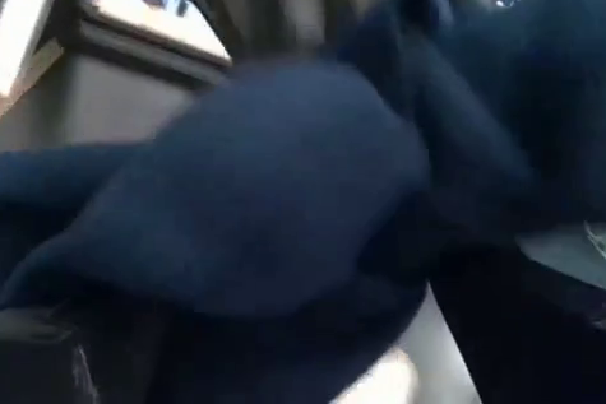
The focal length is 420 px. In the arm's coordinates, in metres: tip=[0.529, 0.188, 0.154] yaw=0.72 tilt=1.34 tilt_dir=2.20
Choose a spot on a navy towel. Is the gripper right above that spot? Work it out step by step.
Navy towel: at (250, 200)
Where the gripper would land: (314, 246)
Gap right in the picture ≈ -0.027 m
Gap up in the picture ≈ -0.024 m (as if seen from straight overhead; perspective puts the point's pixel above the landing spot)
Picture right, in the arm's axes = (cos(yaw), sin(yaw)) = (cos(0.72), sin(0.72)) = (0.752, 0.659)
Picture up, in the arm's axes = (-sin(yaw), cos(yaw)) = (-0.659, 0.752)
Move = gap right * picture right + gap up * picture up = -0.027 * (0.752, 0.659) + (-0.024) * (-0.659, 0.752) = (-0.004, -0.036) m
Target = tip + move = (0.529, 0.188) + (-0.004, -0.036) = (0.525, 0.152) m
Length of the move = sqrt((-0.004)^2 + (-0.036)^2) = 0.036 m
Lined up (within 0.02 m)? 0.036 >= 0.02, so no
